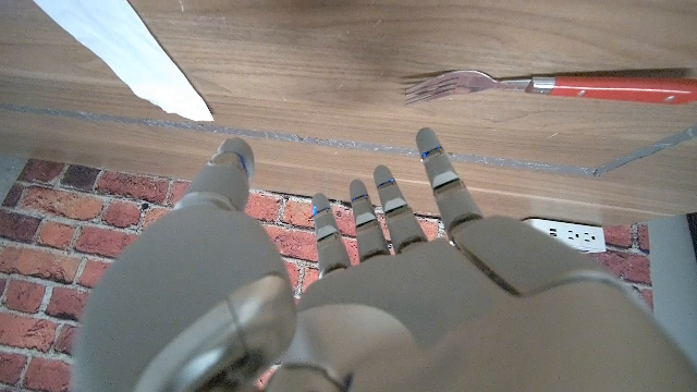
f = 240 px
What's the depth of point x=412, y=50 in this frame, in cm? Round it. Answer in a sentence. Point x=412, y=50 sits 19 cm from the camera.
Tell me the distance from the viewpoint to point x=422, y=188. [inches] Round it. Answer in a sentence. Looking through the camera, point x=422, y=188 is about 18 in away.
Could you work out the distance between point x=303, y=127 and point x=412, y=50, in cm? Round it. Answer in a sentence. The real-world distance between point x=303, y=127 and point x=412, y=50 is approximately 17 cm.
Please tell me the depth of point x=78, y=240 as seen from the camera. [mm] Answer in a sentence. From the viewpoint of this photo, point x=78, y=240 is 610 mm away.
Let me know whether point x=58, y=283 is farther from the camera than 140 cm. no
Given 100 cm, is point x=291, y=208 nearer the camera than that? yes
